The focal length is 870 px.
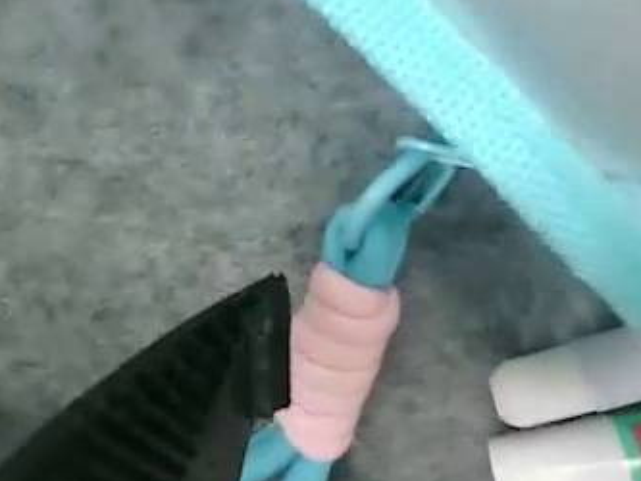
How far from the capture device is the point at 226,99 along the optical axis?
5.07 inches

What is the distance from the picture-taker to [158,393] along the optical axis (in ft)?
0.35

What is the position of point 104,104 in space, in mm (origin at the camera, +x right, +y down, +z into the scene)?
(-32, -20, 130)

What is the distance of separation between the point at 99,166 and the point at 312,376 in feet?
0.15

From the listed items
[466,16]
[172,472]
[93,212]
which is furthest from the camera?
[93,212]

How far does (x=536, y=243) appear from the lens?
0.14 metres

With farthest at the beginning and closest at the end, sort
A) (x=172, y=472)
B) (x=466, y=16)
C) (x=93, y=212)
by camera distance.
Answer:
(x=93, y=212) > (x=466, y=16) > (x=172, y=472)

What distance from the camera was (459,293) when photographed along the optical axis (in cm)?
14.4

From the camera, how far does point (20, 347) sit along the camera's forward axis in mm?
153

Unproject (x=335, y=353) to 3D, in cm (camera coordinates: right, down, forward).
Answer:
(0.2, 1.7, 13.5)

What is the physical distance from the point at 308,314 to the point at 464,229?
0.092ft

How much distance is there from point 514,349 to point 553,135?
6.3 centimetres

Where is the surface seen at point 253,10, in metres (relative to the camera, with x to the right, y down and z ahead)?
(-0.010, -0.033, 0.122)

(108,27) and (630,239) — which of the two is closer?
(630,239)

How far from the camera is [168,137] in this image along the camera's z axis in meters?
0.13

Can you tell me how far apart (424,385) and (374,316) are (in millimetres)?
28

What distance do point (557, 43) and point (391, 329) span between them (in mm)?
50

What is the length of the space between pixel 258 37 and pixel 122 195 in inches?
1.35

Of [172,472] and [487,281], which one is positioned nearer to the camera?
[172,472]

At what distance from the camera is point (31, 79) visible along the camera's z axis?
0.422 feet

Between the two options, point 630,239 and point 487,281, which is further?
point 487,281

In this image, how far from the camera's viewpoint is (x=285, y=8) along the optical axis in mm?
121

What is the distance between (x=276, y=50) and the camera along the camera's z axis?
0.409ft
